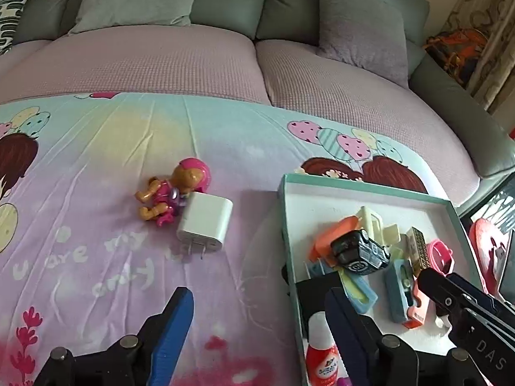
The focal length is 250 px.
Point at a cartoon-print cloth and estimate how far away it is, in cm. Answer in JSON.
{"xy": [43, 255], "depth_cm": 17.7}
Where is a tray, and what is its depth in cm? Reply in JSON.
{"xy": [314, 202], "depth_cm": 28.8}
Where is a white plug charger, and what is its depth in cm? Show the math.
Pixel: (207, 216)
Edge pixels: (198, 244), (211, 194)
Size in the image = sqrt((211 - 198)**2 + (244 - 194)**2) = 52 px
True size ~ 4.7 cm
Depth = focal length * true size / size in the image = 250 * 4.7 / 52 = 22.6 cm
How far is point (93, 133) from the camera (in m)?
0.263
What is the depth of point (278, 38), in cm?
73.6
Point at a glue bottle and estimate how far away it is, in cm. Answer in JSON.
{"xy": [321, 359], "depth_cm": 15.9}
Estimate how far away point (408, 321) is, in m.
0.222
